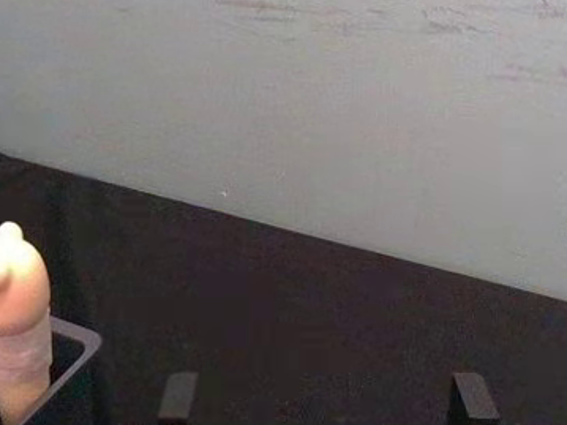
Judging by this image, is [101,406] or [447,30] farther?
[447,30]

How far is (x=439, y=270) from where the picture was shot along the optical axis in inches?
16.96

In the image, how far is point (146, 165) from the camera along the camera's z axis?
501 mm

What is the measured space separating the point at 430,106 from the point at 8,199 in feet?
1.04

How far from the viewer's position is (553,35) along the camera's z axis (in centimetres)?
35.0

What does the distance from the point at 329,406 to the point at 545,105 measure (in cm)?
21.8

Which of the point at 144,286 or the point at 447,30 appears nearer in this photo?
the point at 447,30

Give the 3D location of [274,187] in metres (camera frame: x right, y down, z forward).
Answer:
(-0.007, -0.019, 0.467)

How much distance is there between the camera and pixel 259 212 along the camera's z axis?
481mm

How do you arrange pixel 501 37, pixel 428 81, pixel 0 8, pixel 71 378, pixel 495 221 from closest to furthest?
pixel 71 378
pixel 501 37
pixel 428 81
pixel 495 221
pixel 0 8

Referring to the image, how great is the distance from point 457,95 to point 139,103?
237 mm

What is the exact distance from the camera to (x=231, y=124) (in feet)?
1.49

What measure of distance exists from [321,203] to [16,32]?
0.27 m

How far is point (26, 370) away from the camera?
0.527 feet

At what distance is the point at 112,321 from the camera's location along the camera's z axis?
1.258 ft

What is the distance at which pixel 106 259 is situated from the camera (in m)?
0.42

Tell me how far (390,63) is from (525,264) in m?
0.17

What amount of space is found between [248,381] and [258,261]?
0.10 metres

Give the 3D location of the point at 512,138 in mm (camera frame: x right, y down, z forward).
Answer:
(144, -47, 386)

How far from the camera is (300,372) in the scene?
360 mm

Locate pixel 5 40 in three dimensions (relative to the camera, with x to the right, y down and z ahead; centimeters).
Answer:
(-22.1, -13.8, 49.5)

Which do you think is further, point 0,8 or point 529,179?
point 0,8

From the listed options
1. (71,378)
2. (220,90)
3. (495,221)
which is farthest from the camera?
(220,90)
